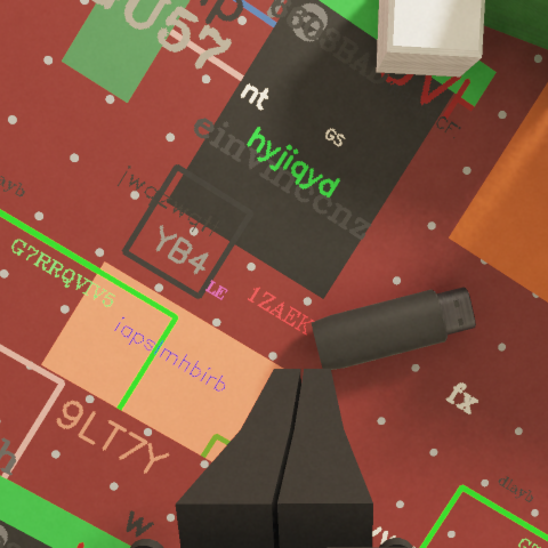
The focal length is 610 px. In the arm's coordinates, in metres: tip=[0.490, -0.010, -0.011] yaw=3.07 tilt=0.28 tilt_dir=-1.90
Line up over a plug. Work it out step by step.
Plug: pixel (392, 327)
Going straight down, the gripper lands at: (302, 349)
Gap right in the image ≈ 0.025 m
Gap up in the image ≈ 0.009 m
Image right, in the arm's axes = (cos(yaw), sin(yaw)) = (cos(3.07), sin(3.07)) = (-0.997, 0.072)
Image up, in the arm's axes = (-sin(yaw), cos(yaw)) = (-0.072, -0.997)
Move = gap right × image right + gap up × image up = 0.025 × (-0.997, 0.072) + 0.009 × (-0.072, -0.997) = (-0.026, -0.007) m
New position = tip + move = (0.490, -0.010) + (-0.026, -0.007) = (0.464, -0.017) m
Distance to move = √((-0.026)² + (-0.007)²) = 0.027 m
Lined up before the move (within 0.02 m)? 0.027 ≥ 0.02, so no
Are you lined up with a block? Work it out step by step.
Block: pixel (429, 37)
Going straight down, the gripper lands at: (302, 349)
Gap right in the image ≈ 0.033 m
Gap up in the image ≈ 0.085 m
Image right, in the arm's axes = (cos(yaw), sin(yaw)) = (cos(3.07), sin(3.07)) = (-0.997, 0.072)
Image up, in the arm's axes = (-sin(yaw), cos(yaw)) = (-0.072, -0.997)
Move = gap right × image right + gap up × image up = 0.033 × (-0.997, 0.072) + 0.085 × (-0.072, -0.997) = (-0.039, -0.082) m
New position = tip + move = (0.490, -0.010) + (-0.039, -0.082) = (0.451, -0.092) m
Distance to move = √((-0.039)² + (-0.082)²) = 0.091 m
Lined up (within 0.02 m)? 0.091 ≥ 0.02, so no
